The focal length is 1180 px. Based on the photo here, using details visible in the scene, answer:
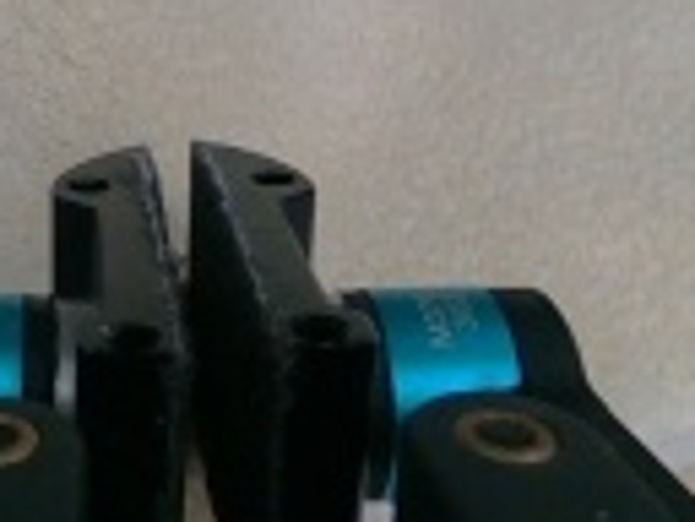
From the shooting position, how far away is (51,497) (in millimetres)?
64

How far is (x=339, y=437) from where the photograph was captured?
0.085 m

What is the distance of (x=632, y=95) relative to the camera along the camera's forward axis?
9.06 inches

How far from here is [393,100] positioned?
21.7 cm

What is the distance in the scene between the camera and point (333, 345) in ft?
0.273

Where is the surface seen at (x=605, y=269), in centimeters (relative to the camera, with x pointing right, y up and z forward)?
(4.0, -0.1, 21.2)

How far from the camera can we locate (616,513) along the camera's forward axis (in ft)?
0.225

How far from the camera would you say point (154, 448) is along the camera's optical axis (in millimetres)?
82

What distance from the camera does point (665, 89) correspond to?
233mm

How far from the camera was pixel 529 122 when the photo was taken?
0.222m

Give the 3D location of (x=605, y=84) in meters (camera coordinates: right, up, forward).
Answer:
(0.044, 0.032, 0.230)

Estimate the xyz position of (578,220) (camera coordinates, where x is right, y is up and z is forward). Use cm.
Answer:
(3.7, 0.7, 21.5)
